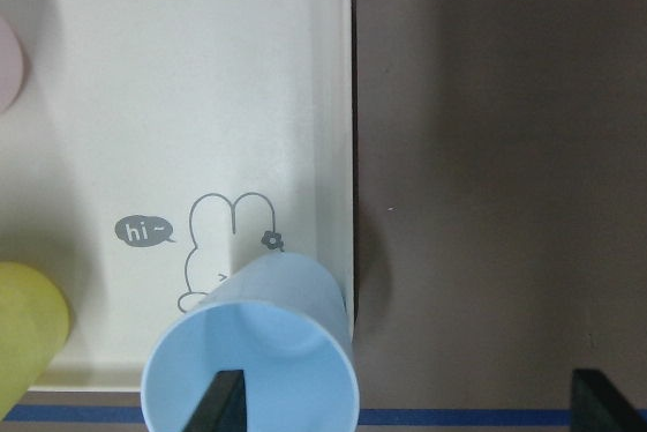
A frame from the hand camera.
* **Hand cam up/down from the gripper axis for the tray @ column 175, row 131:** up
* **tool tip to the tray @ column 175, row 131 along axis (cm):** 10.1
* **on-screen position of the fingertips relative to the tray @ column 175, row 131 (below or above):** below
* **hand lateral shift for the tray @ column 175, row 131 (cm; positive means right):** -10.6
